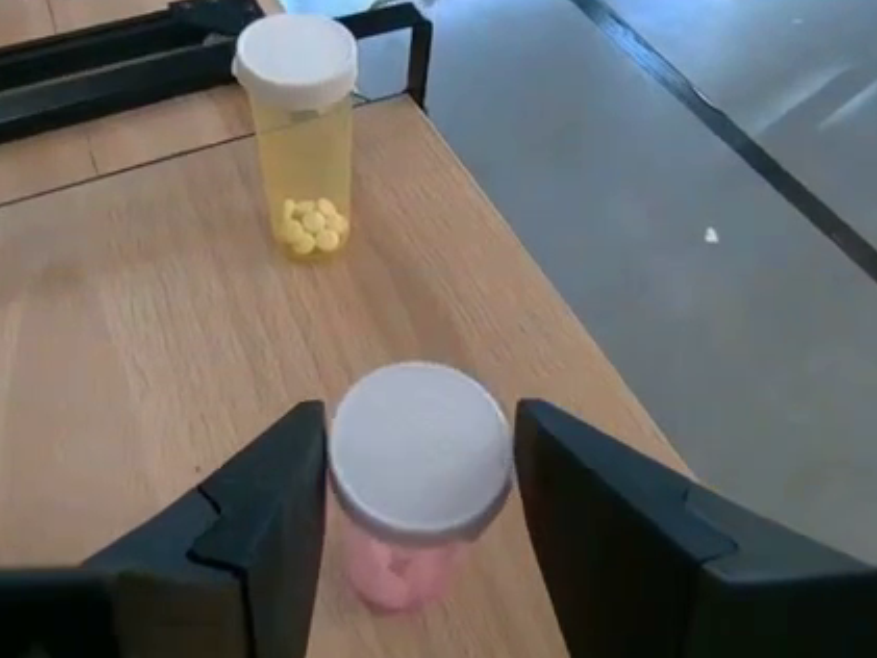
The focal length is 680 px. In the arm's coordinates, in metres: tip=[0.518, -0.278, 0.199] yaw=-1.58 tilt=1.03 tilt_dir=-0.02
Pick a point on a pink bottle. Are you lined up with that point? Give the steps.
Pink bottle: at (413, 488)
Spot straight below the gripper: (433, 425)
Error right in the picture ~ -0.005 m
Error up in the picture ~ -0.015 m
Picture right, in the arm's axes = (cos(yaw), sin(yaw)) = (cos(-1.58), sin(-1.58)) = (-0.009, -1.000)
Picture up, in the arm's axes = (-sin(yaw), cos(yaw)) = (1.000, -0.009)
Move = error right * picture right + error up * picture up = -0.005 * (-0.009, -1.000) + (-0.015) * (1.000, -0.009) = (-0.015, 0.005) m
New position = tip + move = (0.518, -0.278) + (-0.015, 0.005) = (0.503, -0.273) m
Length of the move = sqrt((-0.015)**2 + 0.005**2) = 0.016 m
Lined up (within 0.02 m)? 0.016 < 0.02, so yes
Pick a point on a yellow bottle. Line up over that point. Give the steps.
Yellow bottle: at (298, 134)
Spot straight below the gripper: (433, 425)
Error right in the picture ~ -0.028 m
Error up in the picture ~ 0.079 m
Picture right, in the arm's axes = (cos(yaw), sin(yaw)) = (cos(-1.58), sin(-1.58)) = (-0.009, -1.000)
Picture up, in the arm's axes = (-sin(yaw), cos(yaw)) = (1.000, -0.009)
Move = error right * picture right + error up * picture up = -0.028 * (-0.009, -1.000) + 0.079 * (1.000, -0.009) = (0.079, 0.027) m
New position = tip + move = (0.518, -0.278) + (0.079, 0.027) = (0.597, -0.251) m
Length of the move = sqrt(0.079**2 + 0.027**2) = 0.083 m
Lined up before the move (within 0.02 m)? 0.083 >= 0.02, so no
